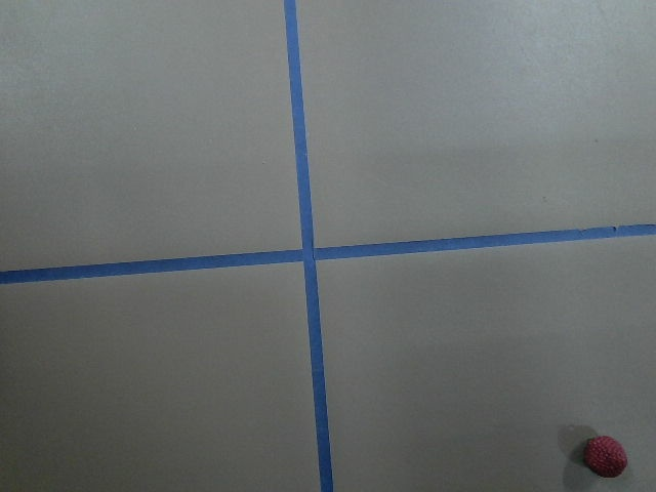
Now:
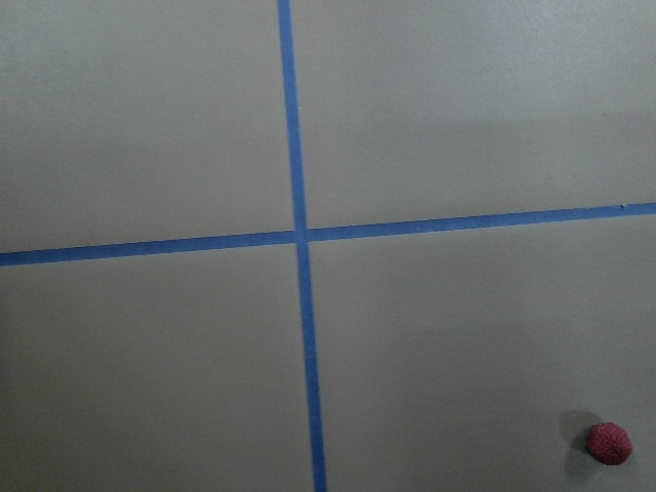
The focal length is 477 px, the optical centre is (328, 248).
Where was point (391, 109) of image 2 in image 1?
[394, 135]
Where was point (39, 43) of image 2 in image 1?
[63, 72]
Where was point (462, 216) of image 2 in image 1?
[462, 236]
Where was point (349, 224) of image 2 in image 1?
[354, 244]
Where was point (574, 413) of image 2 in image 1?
[571, 426]
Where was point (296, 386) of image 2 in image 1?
[303, 400]
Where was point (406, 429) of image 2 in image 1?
[409, 442]
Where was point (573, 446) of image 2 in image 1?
[571, 459]
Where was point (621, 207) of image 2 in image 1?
[613, 228]
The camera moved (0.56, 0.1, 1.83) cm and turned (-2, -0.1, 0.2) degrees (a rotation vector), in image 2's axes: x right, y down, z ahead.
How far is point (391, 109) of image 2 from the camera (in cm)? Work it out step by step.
In image 1: (394, 135)
Lens distortion: small
With the camera's turn undone = (394, 135) rotated by (2, 0.1, -0.2) degrees = (395, 117)
Parallax in y = 117 - 109 = 8 px, too small to triangulate
Depth by eye ≈ 38.1 cm
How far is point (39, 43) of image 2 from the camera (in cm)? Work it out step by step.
In image 1: (63, 72)
Lens distortion: small
With the camera's turn undone = (63, 72) rotated by (2, 0.1, -0.2) degrees = (60, 54)
Parallax in x = 60 - 39 = 21 px
Pixels from centre = 60 - 328 = -268 px
Depth = (focal length × move right - pixels from centre × move ahead) / parallax = (477 × 0.56 - (-268) × 1.83) / 21 = (267.12 - (-490.44)) / 21 = 757.56 / 21 = 36.1 cm
